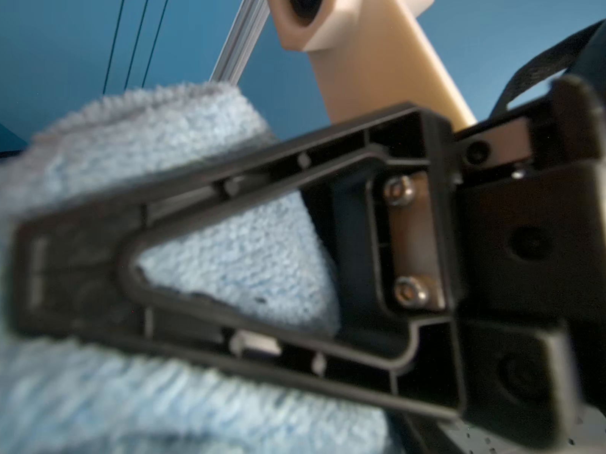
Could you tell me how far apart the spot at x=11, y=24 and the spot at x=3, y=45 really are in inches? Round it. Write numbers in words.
One inch
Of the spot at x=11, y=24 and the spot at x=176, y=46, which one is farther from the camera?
The spot at x=176, y=46
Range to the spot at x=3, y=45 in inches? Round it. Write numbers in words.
Eleven inches
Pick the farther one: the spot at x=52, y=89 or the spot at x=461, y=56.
The spot at x=461, y=56
